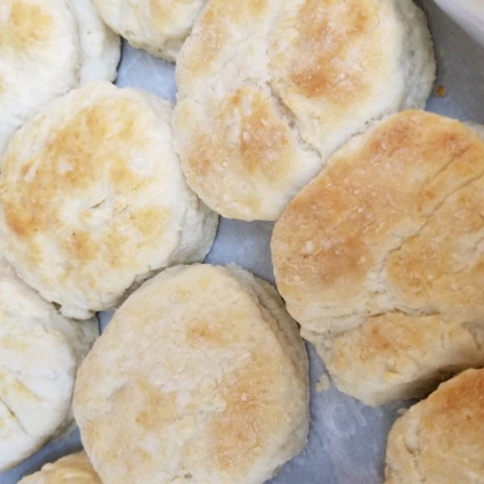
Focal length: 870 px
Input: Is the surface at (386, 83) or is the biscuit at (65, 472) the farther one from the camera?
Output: the biscuit at (65, 472)
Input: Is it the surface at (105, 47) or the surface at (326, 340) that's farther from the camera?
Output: the surface at (105, 47)
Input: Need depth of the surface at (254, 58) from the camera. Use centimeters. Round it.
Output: 23 cm
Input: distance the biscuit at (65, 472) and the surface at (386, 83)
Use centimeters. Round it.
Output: 15 cm
